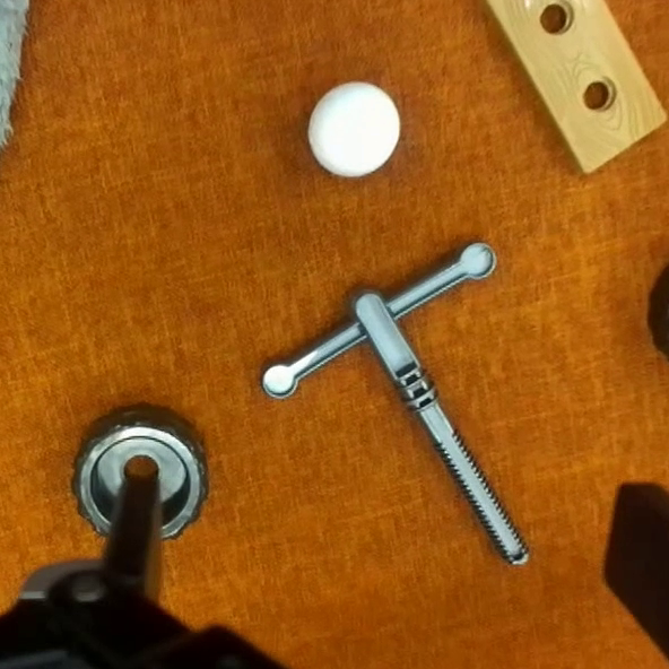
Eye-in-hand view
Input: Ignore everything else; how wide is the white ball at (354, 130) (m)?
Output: Something like 0.037m.
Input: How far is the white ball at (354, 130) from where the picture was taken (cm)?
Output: It's about 32.6cm away.
